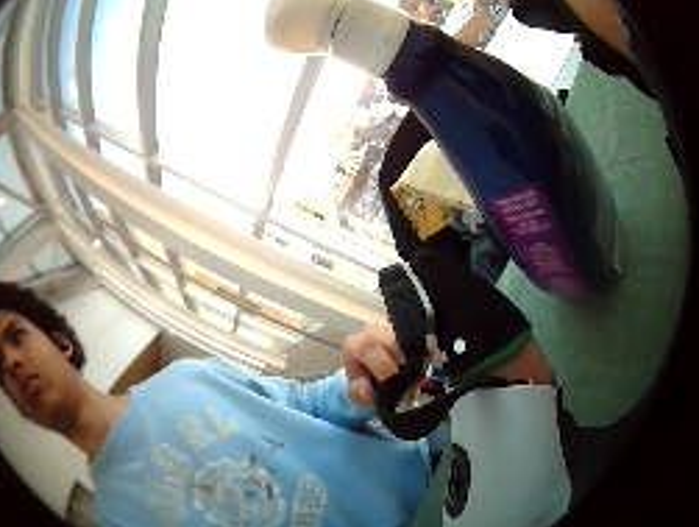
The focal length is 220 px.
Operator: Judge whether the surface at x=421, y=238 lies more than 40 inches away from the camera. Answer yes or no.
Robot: No.
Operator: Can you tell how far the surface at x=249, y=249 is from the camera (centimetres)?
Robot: 137.6 centimetres.
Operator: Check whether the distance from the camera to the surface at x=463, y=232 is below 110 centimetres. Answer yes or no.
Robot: Yes.
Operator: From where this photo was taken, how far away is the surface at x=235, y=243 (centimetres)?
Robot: 135.4 centimetres.
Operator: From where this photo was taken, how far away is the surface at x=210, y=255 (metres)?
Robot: 1.197 metres.
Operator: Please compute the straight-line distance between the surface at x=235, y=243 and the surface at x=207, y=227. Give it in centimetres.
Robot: 24.4 centimetres.
